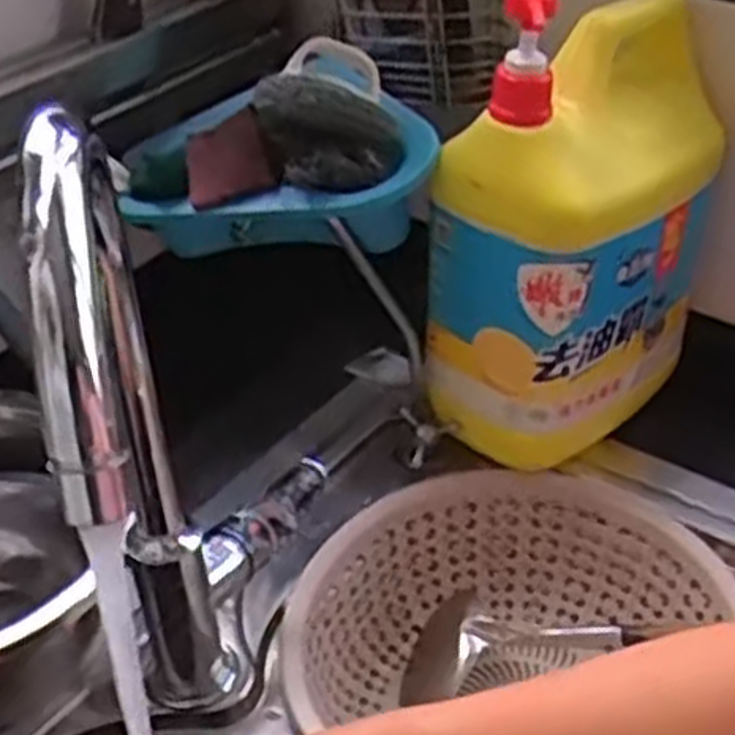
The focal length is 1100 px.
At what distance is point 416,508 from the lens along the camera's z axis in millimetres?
781

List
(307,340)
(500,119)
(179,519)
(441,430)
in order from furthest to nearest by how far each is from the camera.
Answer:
1. (307,340)
2. (441,430)
3. (500,119)
4. (179,519)

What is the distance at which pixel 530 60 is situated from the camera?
642 mm

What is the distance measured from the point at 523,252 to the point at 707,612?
277mm

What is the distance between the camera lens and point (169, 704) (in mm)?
642

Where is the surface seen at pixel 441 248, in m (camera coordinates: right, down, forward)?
(0.050, -0.076, 0.730)

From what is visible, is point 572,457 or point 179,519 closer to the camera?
point 179,519

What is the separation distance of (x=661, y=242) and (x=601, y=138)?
0.083m

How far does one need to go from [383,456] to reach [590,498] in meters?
0.160

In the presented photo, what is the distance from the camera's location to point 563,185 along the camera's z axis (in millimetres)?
681

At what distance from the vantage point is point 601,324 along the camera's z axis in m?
0.721

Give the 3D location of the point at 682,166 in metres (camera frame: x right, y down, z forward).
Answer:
(0.207, -0.130, 0.725)

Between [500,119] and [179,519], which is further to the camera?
[500,119]

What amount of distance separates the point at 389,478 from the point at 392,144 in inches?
10.01

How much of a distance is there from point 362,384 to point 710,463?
283 millimetres

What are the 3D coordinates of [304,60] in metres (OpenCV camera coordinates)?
(-0.038, -0.189, 0.718)

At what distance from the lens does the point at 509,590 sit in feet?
2.684

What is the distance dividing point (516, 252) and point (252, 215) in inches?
6.62

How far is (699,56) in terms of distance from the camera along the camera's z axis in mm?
744

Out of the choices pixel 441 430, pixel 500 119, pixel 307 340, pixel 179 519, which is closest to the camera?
pixel 179 519

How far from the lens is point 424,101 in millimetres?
811

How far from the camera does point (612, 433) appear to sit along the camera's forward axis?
0.821m

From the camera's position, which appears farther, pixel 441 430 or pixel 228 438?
pixel 228 438
